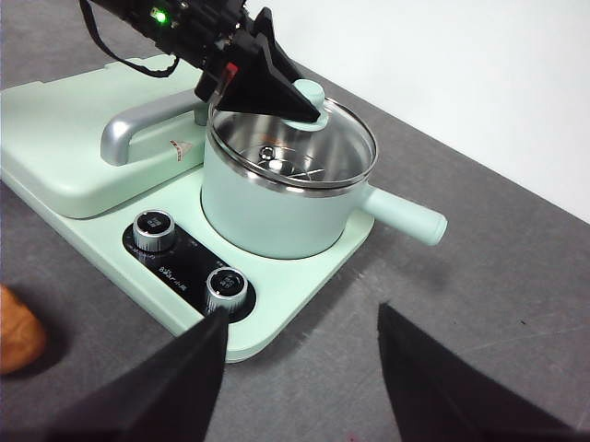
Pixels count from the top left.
Treating the image as a 2D array with row 0 at the bottom, is the orange-brown potato at (23,338) in a higher-numbered row than the knob at (154,234)? no
If someone behind the camera can't find the knob at (154,234), should I say check to the right or left of the orange-brown potato at (23,338)? right
If you rotated this photo by 180 degrees, would the orange-brown potato at (23,338) be the higher of the two, compared with the knob at (154,234)? yes
If I add a logo on one half, which half keeps it off the knob at (154,234), left or right? right
